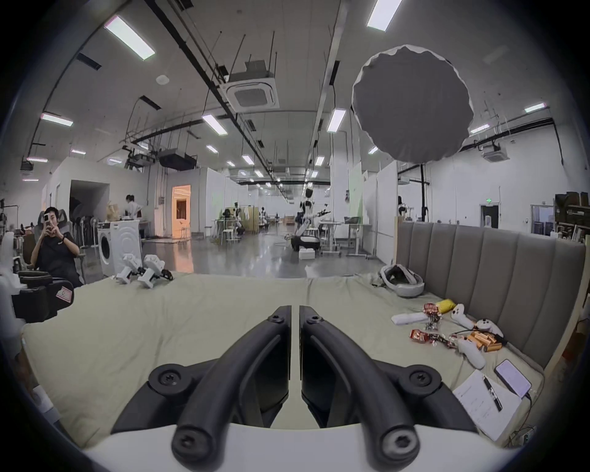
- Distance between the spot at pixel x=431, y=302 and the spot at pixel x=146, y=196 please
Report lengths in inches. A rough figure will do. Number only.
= 346
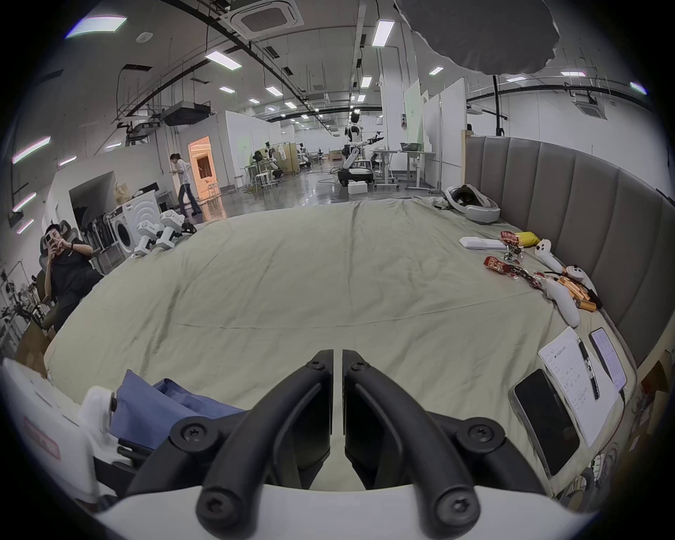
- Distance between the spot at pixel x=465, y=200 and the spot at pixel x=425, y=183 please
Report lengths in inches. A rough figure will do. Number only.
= 138
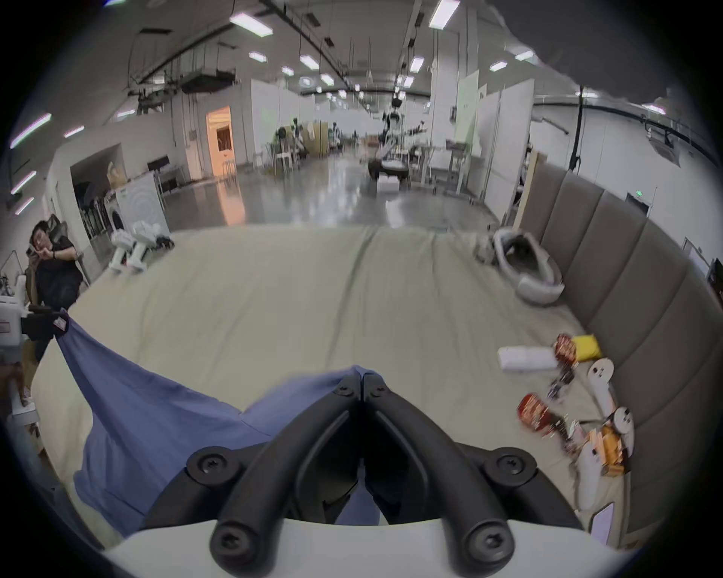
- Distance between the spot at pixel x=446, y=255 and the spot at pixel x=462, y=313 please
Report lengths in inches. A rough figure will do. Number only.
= 10
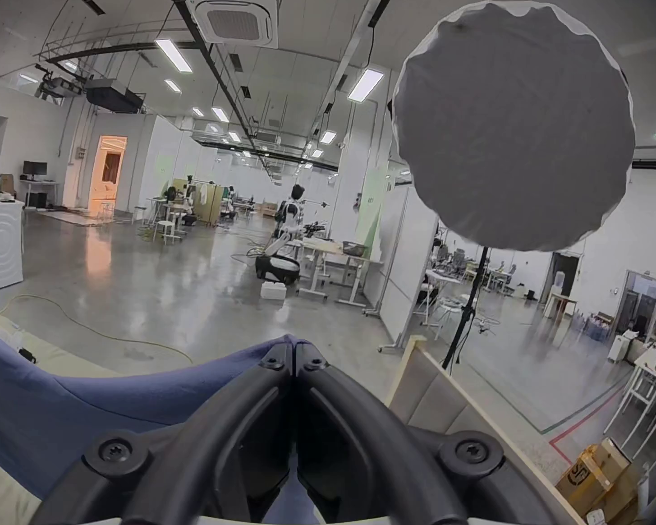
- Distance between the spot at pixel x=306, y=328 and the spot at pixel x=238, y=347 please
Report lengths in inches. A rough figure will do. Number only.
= 36
